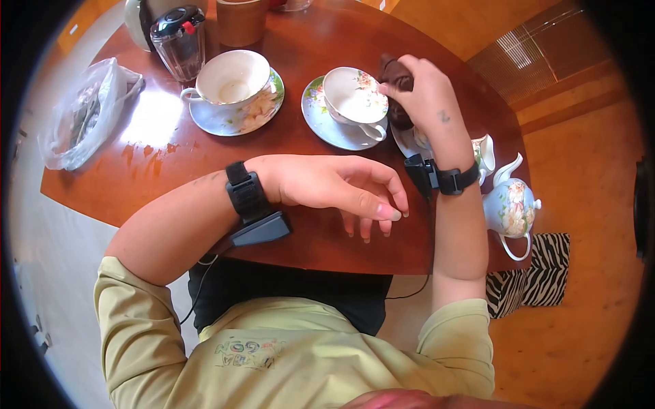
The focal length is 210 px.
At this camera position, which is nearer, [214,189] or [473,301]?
[214,189]

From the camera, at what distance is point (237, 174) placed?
0.649ft

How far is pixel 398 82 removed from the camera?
238 millimetres

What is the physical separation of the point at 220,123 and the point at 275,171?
0.502ft

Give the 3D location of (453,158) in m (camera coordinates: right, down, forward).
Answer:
(0.147, -0.062, 0.214)

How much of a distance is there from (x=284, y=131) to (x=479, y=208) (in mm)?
314

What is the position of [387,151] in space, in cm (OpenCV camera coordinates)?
(9.8, -9.9, 33.6)

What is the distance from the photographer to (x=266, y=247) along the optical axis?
0.311 meters

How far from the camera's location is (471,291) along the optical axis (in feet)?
0.910

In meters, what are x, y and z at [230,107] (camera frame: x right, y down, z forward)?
(-0.150, -0.155, 0.265)

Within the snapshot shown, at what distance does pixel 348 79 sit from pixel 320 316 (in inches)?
16.33

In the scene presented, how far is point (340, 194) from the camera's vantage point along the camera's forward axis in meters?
0.188

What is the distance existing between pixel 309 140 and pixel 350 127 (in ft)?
0.221

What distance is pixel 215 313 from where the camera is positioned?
375 mm

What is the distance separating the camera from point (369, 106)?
30.8 cm

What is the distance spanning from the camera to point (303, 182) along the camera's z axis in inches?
7.69

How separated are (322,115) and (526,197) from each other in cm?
44.2

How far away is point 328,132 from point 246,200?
17.5 cm

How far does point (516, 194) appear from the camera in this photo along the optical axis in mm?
298
